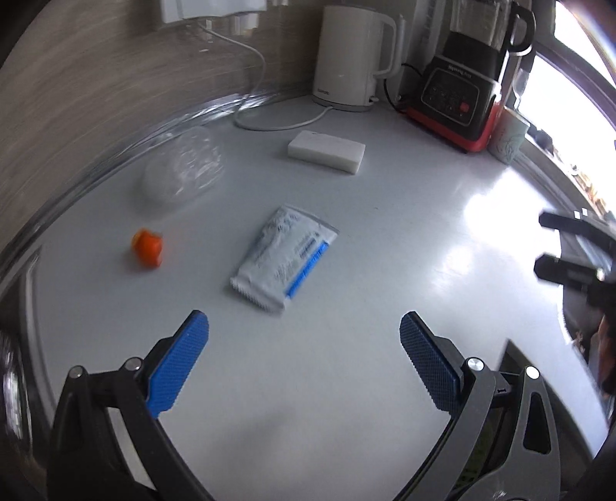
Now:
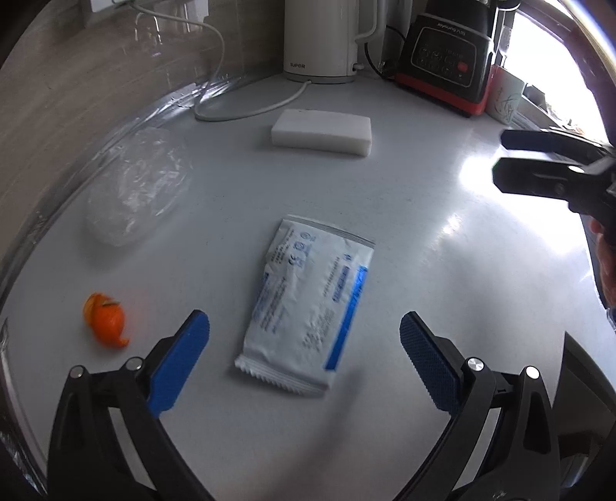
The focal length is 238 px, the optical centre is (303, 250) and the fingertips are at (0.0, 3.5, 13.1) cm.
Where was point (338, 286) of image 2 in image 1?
[305, 248]
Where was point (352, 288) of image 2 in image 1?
[314, 251]
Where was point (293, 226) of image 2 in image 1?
[286, 210]
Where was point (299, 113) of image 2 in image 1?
[312, 134]
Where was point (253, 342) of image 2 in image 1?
[245, 270]
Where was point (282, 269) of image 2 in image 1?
[272, 233]
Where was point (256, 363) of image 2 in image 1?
[243, 282]
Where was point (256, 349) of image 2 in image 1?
[246, 274]
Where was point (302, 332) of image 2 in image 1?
[276, 269]
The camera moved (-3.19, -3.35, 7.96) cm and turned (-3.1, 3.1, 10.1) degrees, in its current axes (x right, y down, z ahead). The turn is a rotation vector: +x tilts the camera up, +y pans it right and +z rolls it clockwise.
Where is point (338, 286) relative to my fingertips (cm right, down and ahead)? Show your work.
Match in image 1: (305, 248)
Lens distortion: small
With the camera's turn undone = (305, 248) rotated by (3.1, -3.1, -10.1) degrees = (291, 236)
Parallax in y = 236 - 286 = -50 px
Pixels from centre = 236 - 250 = -14 px
Depth = (focal length * move down - pixels from centre * move ahead) / parallax = (238 * (-3.35) - (-14) * 7.96) / (-50) = (-797.3 - (-111.44)) / (-50) = -685.86 / (-50) = 13.7 cm
Right of the camera = (x - centre x) * depth / focal length = (338 - 303) * 13.7 / 238 = 2.0 cm
Down from the camera = (y - centre y) * depth / focal length = (286 - 250) * 13.7 / 238 = 2.1 cm
From the fingertips = (right, down, depth) - fingertips = (2.0, 2.1, 13.7) - (0.0, 3.5, 13.1) = (2.0, -1.4, 0.6) cm
Between the fingers? maybe
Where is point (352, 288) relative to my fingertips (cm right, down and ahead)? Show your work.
Match in image 1: (314, 251)
Lens distortion: small
With the camera's turn undone = (314, 251) rotated by (3.1, -3.1, -10.1) degrees = (300, 237)
Parallax in x = 300 - 352 = -52 px
Pixels from centre = 300 - 303 = -3 px
Depth = (focal length * move right - pixels from centre * move ahead) / parallax = (238 * (-3.19) - (-3) * 7.96) / (-52) = (-759.22 - (-23.88)) / (-52) = -735.34 / (-52) = 14.1 cm
Right of the camera = (x - centre x) * depth / focal length = (352 - 303) * 14.1 / 238 = 2.9 cm
Down from the camera = (y - centre y) * depth / focal length = (288 - 250) * 14.1 / 238 = 2.3 cm
From the fingertips = (right, down, depth) - fingertips = (2.9, 2.3, 14.1) - (0.0, 3.5, 13.1) = (2.9, -1.2, 1.0) cm
Between the fingers? maybe
